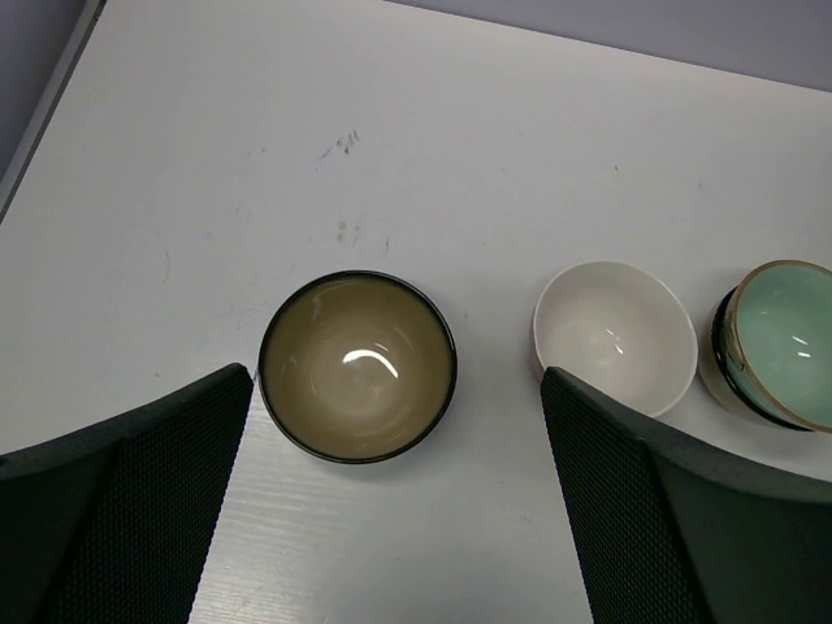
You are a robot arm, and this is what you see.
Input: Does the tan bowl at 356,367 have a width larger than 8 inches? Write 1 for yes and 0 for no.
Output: 0
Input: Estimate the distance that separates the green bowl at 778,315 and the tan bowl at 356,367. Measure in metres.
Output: 0.318 metres
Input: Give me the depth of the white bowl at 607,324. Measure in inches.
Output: 15.5 inches
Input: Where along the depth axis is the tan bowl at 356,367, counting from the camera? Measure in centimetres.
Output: 36.8 centimetres
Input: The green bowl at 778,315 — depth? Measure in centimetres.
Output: 38.0 centimetres
